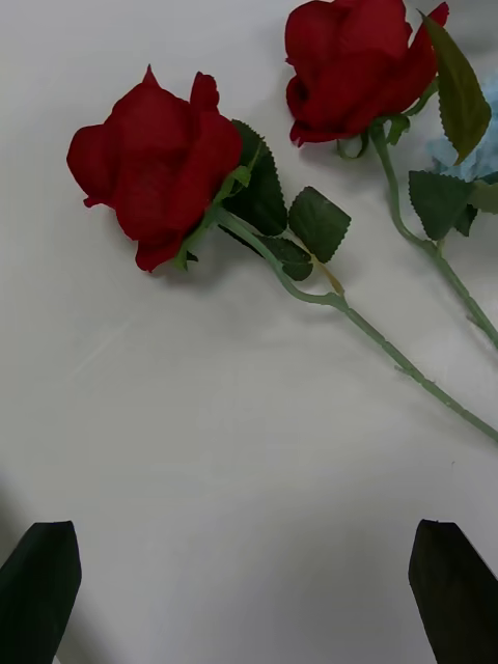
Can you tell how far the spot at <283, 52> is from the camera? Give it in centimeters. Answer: 25.7
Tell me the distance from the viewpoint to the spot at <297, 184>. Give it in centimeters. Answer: 24.9
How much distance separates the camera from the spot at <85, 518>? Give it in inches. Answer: 8.3
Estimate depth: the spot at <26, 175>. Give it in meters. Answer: 0.222
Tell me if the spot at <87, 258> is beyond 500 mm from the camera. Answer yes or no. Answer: no
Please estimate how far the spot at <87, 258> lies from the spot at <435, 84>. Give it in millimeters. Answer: 215
